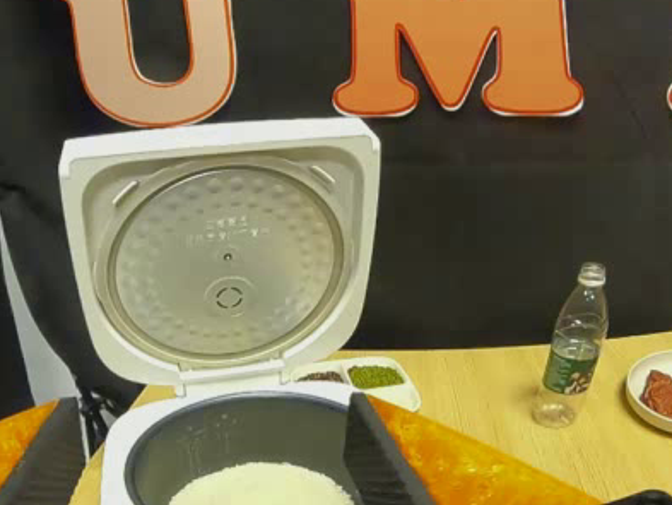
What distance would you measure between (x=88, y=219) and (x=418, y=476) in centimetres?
33.1

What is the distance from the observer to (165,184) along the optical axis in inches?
14.48

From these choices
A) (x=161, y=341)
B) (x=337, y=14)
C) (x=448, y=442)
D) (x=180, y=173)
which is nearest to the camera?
(x=448, y=442)

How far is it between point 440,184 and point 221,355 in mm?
434

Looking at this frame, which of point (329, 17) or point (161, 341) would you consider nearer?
point (161, 341)

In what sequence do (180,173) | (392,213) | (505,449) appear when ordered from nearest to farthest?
(180,173)
(505,449)
(392,213)

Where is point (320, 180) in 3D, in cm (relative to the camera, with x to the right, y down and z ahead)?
(-1.1, -6.0, 40.3)

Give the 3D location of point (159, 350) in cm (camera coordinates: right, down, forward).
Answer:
(-14.5, 9.7, 44.1)

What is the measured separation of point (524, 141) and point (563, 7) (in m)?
0.214

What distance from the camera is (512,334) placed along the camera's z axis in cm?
82.8

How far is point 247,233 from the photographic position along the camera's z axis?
0.413m

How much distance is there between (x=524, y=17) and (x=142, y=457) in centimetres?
71.0

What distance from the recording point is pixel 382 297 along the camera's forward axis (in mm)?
845

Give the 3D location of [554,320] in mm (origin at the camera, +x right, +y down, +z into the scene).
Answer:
(345, 126, 803)

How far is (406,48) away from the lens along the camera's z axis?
69.2 centimetres

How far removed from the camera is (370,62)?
2.318 ft

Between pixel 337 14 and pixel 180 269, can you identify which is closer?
pixel 180 269

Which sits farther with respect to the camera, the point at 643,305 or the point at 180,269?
the point at 643,305

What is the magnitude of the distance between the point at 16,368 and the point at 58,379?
10.4 centimetres

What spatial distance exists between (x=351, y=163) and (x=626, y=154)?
0.492 m

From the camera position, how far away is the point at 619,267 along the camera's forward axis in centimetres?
74.8

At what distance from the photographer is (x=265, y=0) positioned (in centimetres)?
69.6

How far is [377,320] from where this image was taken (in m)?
0.863
